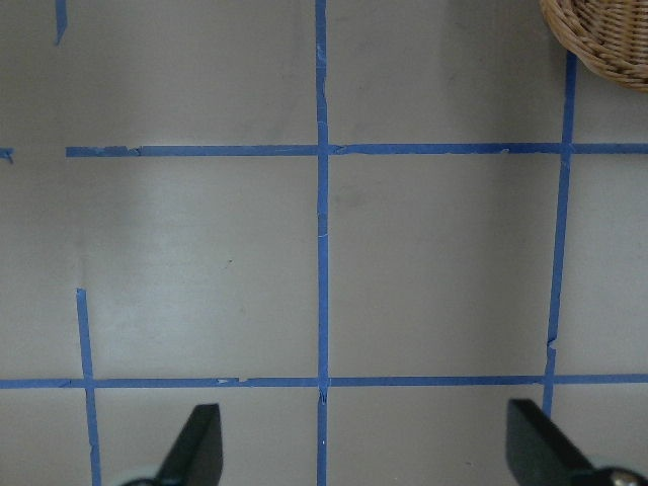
Operator: Give me the range from the camera to the spot at (x=356, y=292).
A. 19 in
B. 39 in
Robot: A.
Operator: Can you measure the spot at (x=23, y=169) to the spot at (x=55, y=281)?
A. 5 in
B. 9 in
C. 17 in
D. 33 in
Robot: A.
Operator: The spot at (x=407, y=471): more than 40 in from the lens or not?
A. No
B. Yes
Robot: A.
Operator: Could you estimate how far the spot at (x=55, y=281) is from the camera?
A. 31 in
B. 83 in
C. 50 in
D. 19 in
Robot: D.
